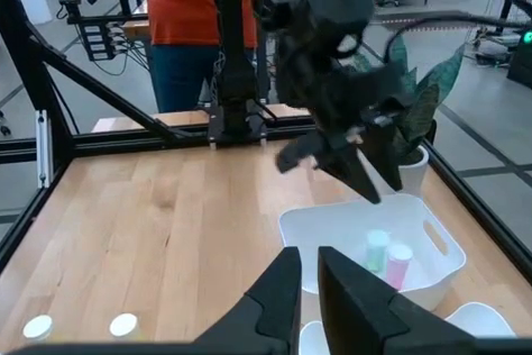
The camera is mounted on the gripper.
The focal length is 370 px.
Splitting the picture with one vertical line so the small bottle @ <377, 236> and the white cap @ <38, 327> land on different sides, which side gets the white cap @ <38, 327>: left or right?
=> left
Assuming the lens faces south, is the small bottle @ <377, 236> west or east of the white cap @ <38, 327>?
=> west
